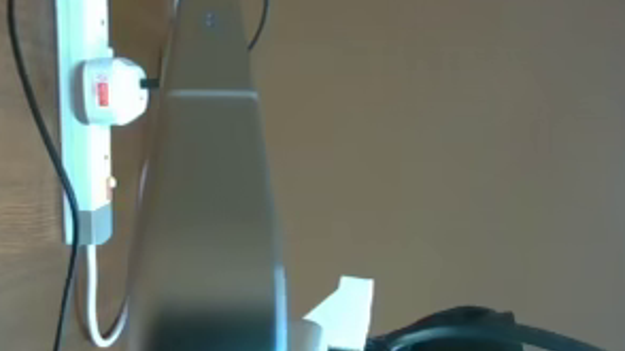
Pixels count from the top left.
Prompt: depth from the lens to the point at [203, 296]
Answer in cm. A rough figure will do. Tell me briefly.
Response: Roughly 5 cm from the viewpoint.

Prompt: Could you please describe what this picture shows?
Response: A white power strip with a plug in it lies on a brown wood-like surface at the left, beside a long grey-brown object, with cables and a small white piece near a plain brown area.

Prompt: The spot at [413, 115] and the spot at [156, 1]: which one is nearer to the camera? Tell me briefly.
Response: The spot at [156, 1], it seems.

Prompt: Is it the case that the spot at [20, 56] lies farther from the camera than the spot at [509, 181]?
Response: No.

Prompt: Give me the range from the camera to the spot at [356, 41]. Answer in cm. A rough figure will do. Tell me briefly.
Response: The spot at [356, 41] sits about 92 cm away.

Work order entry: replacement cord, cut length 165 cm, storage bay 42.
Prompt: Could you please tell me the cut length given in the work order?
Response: 165 cm

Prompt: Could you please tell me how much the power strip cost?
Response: Sorry, the photo can't tell me that.

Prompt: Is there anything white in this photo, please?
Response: Yes, there is.

